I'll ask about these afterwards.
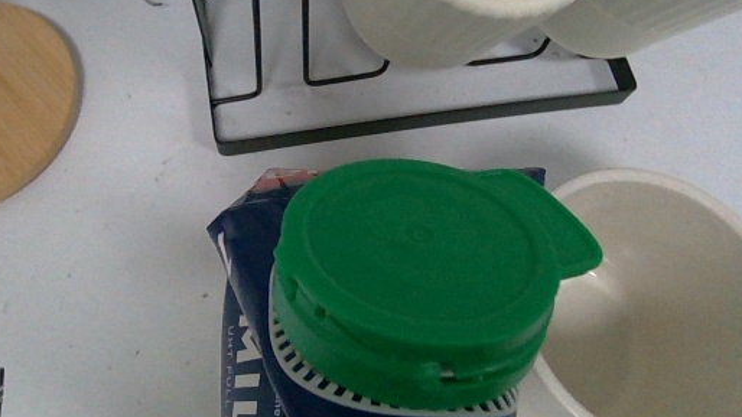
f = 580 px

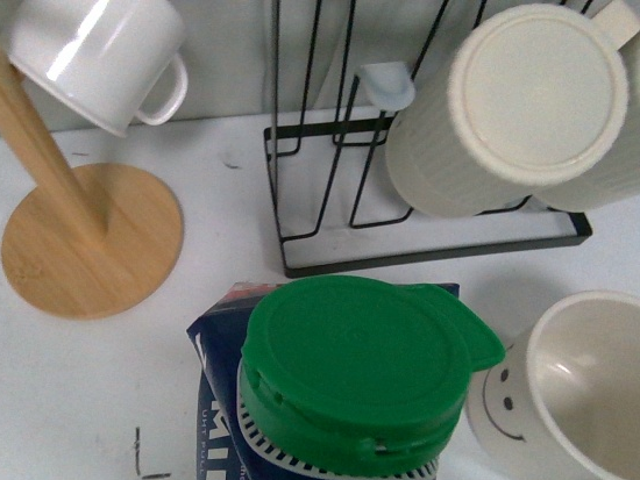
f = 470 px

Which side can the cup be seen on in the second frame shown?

left

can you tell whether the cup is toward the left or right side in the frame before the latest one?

right

